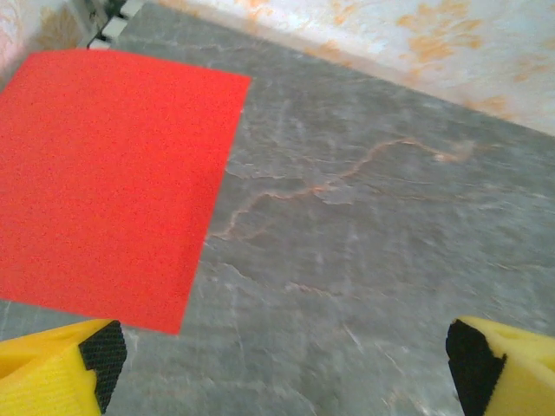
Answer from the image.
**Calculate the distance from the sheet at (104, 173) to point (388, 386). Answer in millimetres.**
roughly 212 mm

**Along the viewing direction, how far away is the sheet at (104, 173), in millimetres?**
roughly 220 mm

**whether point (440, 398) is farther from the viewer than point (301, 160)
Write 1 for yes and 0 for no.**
0

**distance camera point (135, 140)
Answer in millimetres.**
roughly 231 mm

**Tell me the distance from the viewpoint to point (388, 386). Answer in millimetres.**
roughly 183 mm

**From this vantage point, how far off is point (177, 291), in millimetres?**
roughly 194 mm

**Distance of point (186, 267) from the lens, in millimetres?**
roughly 200 mm

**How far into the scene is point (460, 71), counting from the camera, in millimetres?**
roughly 257 mm

